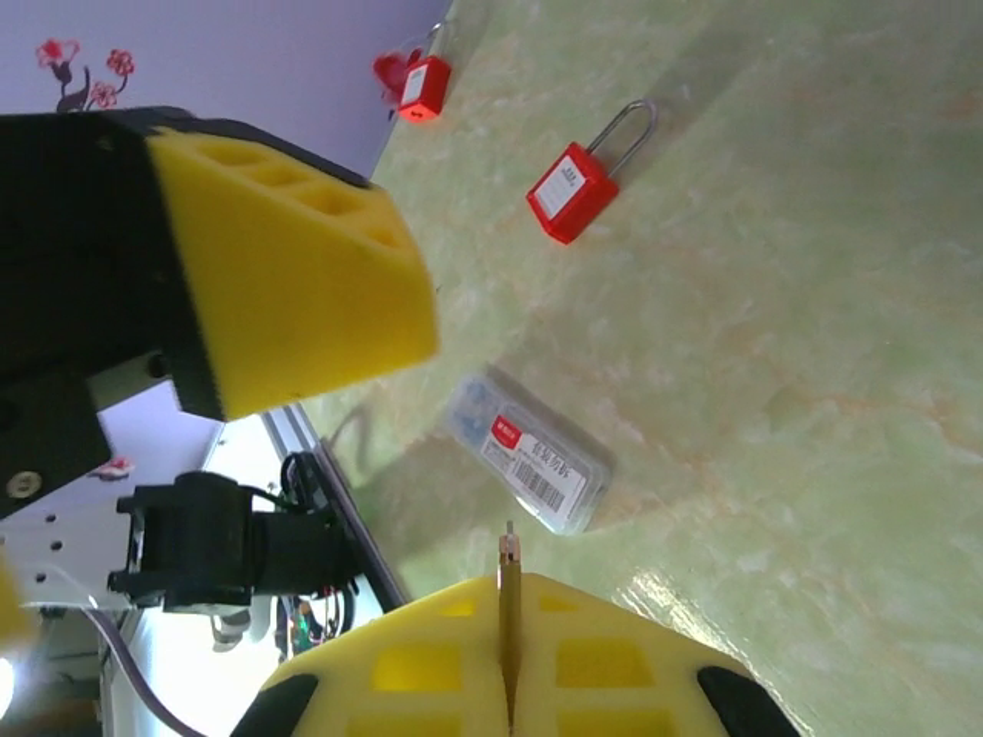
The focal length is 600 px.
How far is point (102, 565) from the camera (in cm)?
35.2
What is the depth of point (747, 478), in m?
0.26
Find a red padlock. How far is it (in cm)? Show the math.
Position in the image: (575, 191)
Edge pixels: (541, 225), (655, 104)
Span in pixels = √((655 − 541)² + (225 − 104)²) = 166 px
Actual span ≈ 9.3 cm
Depth = focal length × actual span / span in pixels = 600 × 9.3 / 166 = 33.6 cm
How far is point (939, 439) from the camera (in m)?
0.21
